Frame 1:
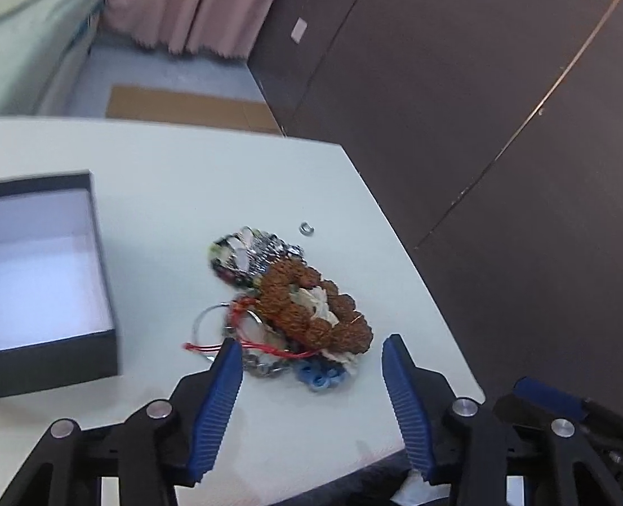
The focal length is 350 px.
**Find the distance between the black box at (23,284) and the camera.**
16.8 cm

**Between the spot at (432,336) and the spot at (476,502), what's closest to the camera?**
the spot at (476,502)

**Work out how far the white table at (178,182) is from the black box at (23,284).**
16.8 cm

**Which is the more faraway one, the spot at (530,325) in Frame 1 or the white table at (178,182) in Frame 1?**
the spot at (530,325) in Frame 1

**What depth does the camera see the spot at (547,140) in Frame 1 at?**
50.9 cm

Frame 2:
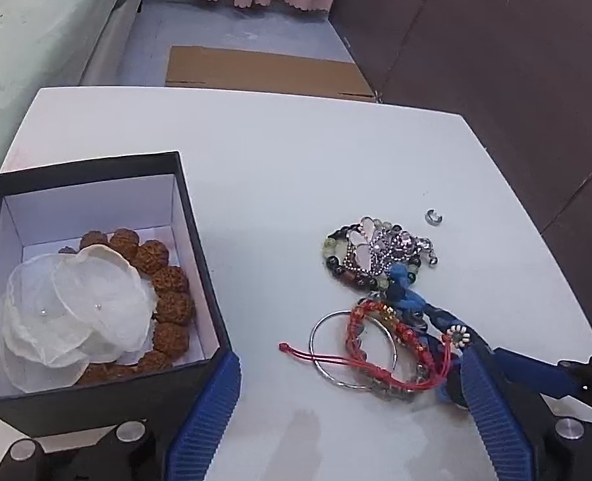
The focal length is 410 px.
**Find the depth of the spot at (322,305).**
23.8 cm

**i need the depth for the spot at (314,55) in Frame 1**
114.0 cm

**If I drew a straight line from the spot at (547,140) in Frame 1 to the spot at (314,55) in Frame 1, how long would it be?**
92.6 cm

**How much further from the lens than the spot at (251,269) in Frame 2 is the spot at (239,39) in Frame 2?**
113.3 cm

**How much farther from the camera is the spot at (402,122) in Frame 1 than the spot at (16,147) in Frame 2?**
56.6 cm

